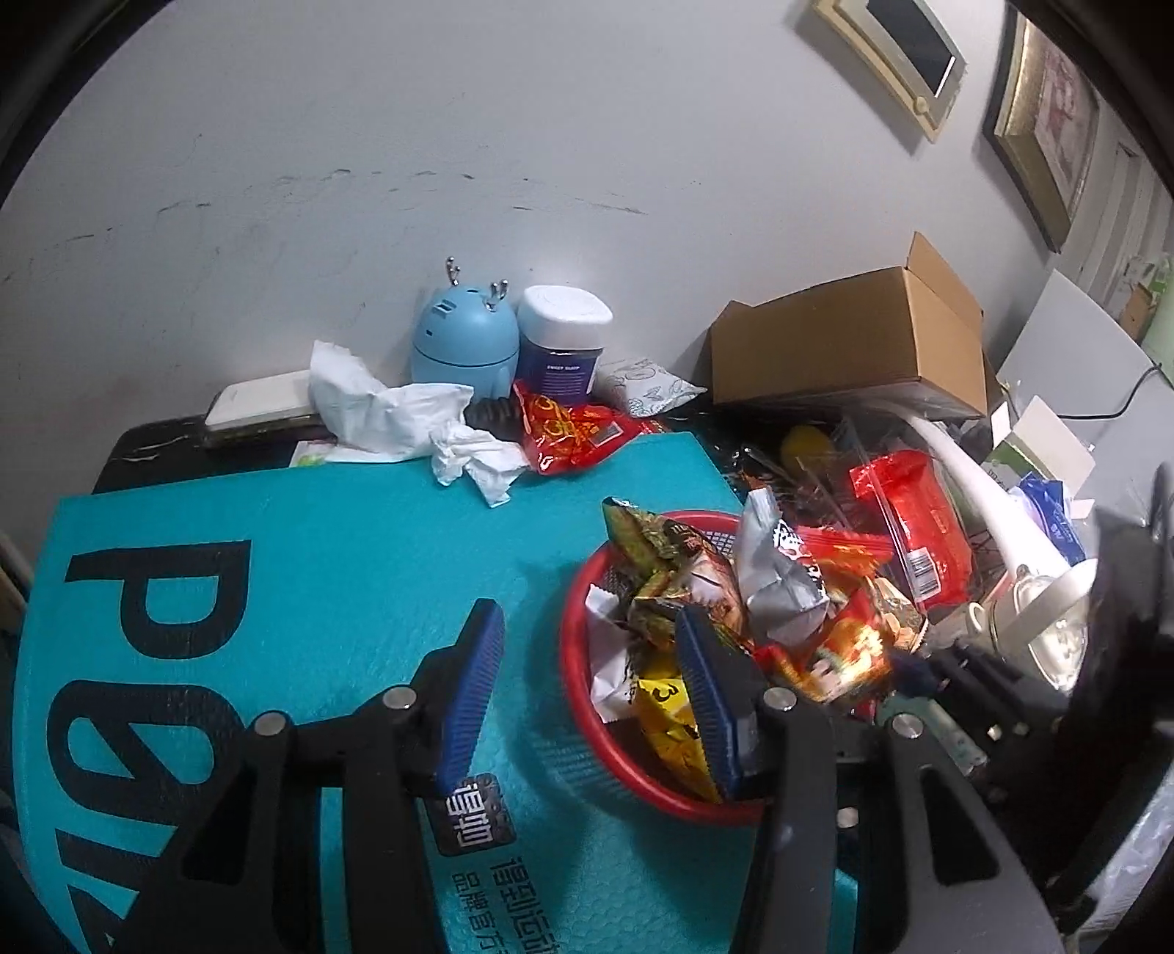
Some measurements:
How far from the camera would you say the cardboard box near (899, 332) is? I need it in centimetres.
25 cm
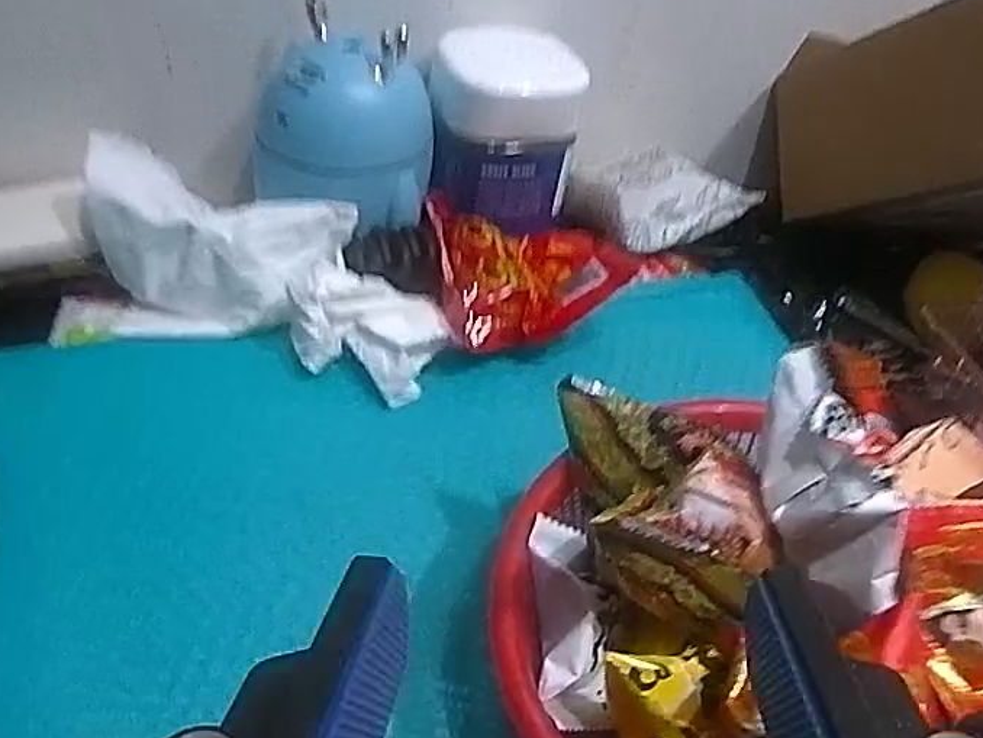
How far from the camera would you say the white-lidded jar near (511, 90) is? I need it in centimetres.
39 cm
